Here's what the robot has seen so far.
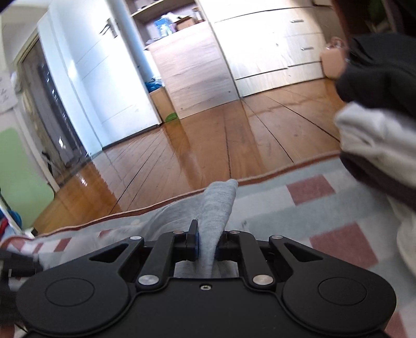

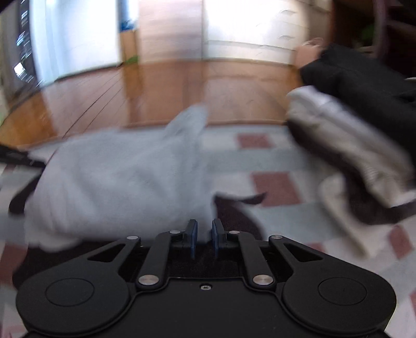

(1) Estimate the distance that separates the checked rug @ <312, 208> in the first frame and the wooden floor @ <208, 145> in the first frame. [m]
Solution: 0.453
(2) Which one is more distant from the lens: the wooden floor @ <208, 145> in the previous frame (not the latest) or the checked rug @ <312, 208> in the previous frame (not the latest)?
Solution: wooden floor
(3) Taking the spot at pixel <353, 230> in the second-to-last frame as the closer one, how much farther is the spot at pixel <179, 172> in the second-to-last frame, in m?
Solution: 0.369
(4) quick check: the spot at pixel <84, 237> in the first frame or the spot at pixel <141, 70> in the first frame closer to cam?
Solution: spot at pixel <84, 237> in the first frame
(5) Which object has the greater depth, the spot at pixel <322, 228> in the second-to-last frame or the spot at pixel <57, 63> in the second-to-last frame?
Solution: spot at pixel <57, 63> in the second-to-last frame
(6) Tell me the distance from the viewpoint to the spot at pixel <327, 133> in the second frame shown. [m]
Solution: 0.213
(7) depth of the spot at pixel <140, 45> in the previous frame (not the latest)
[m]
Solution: 1.147
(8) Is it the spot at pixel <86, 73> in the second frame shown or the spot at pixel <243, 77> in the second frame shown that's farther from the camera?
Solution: spot at pixel <86, 73> in the second frame shown
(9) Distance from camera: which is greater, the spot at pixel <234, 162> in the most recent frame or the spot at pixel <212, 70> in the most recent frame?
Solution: spot at pixel <212, 70> in the most recent frame
